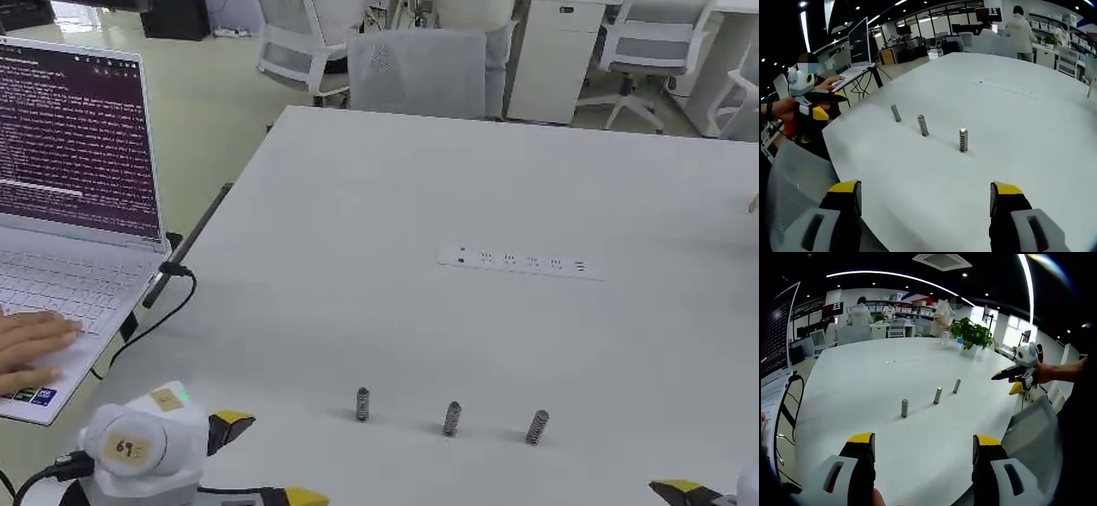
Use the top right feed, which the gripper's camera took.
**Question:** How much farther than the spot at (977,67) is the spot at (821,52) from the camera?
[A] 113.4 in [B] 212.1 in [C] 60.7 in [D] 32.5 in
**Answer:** [A] 113.4 in

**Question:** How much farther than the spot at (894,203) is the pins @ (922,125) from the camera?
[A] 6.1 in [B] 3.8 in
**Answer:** [B] 3.8 in

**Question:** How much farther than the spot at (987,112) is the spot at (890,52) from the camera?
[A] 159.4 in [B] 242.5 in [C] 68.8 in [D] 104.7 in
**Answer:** [A] 159.4 in

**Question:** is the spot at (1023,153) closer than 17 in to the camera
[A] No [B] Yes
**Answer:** [B] Yes

